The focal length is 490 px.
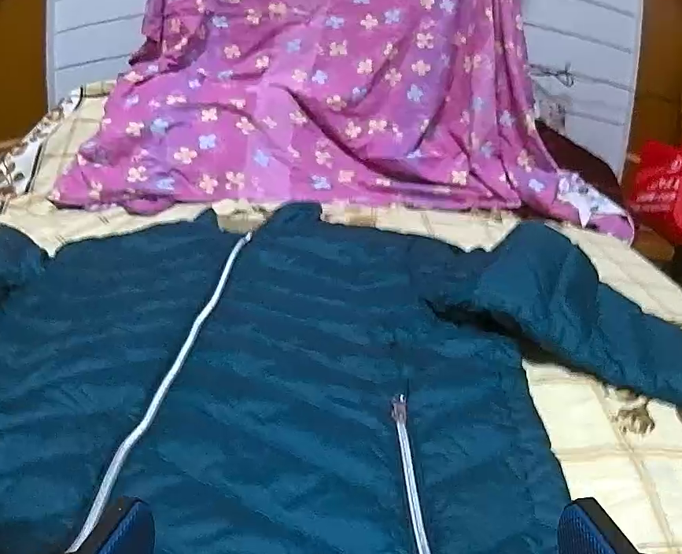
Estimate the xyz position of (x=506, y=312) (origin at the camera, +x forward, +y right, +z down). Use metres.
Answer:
(0.414, 0.146, 0.028)

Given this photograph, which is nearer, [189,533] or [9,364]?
[189,533]

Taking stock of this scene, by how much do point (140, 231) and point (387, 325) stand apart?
1.311ft

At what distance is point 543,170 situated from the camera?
106.9 centimetres

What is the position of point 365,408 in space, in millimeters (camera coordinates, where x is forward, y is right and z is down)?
(323, 17, 89)

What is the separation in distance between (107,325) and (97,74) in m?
1.181

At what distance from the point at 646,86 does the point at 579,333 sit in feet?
3.961

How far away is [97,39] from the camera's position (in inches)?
47.55

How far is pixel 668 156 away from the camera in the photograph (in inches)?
45.69

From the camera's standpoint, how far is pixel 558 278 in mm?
460

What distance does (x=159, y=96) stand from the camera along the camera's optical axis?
976mm

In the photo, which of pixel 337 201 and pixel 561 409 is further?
pixel 337 201

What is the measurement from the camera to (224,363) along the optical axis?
0.367 metres

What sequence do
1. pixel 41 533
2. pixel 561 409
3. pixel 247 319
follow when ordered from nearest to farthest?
pixel 41 533
pixel 561 409
pixel 247 319

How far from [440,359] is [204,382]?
0.613ft

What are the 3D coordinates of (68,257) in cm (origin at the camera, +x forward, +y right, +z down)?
(56.2, -35.2, -3.8)

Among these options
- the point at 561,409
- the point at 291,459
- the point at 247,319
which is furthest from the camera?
the point at 247,319

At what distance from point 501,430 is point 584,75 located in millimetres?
1280

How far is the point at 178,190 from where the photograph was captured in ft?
3.001

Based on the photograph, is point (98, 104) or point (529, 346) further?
point (98, 104)

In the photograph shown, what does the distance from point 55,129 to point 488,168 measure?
1093 millimetres

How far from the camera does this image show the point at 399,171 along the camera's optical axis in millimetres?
1129

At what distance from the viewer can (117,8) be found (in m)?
1.173
